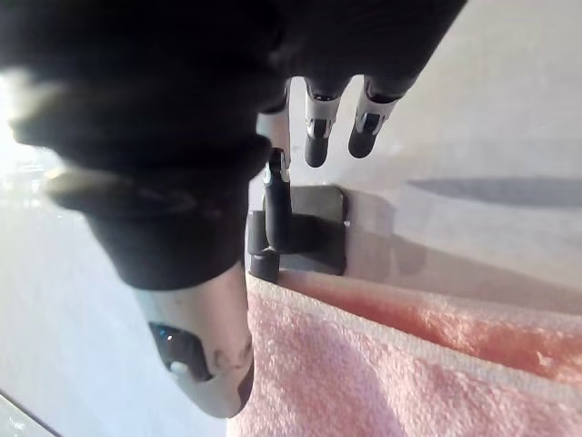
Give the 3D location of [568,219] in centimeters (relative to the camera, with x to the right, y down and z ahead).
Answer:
(14.2, -0.4, 13.4)

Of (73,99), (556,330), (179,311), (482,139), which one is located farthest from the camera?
(482,139)

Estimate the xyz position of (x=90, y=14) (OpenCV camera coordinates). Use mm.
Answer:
(-25, -28, 35)

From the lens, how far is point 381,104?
12.2cm

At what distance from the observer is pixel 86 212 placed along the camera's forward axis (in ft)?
0.166

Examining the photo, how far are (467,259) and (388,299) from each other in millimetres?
48

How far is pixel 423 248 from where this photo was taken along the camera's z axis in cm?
16.0

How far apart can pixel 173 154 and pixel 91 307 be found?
318mm

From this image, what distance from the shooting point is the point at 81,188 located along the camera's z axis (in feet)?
0.154

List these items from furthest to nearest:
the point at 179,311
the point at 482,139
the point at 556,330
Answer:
1. the point at 482,139
2. the point at 556,330
3. the point at 179,311

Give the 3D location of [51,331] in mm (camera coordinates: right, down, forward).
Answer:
(-267, 119, 314)

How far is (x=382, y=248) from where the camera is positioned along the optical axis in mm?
169

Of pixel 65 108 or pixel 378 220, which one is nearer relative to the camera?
pixel 65 108

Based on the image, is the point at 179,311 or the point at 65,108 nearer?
the point at 65,108

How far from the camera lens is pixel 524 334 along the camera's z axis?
0.422 feet

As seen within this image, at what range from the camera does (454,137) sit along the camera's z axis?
16.2 centimetres

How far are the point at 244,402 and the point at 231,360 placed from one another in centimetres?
2.4

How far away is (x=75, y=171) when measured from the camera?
0.046 meters

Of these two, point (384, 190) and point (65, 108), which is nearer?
point (65, 108)

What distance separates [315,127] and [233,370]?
0.125 meters

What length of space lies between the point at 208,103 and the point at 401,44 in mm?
47

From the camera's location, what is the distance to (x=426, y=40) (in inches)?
2.46

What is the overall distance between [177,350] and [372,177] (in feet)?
0.502
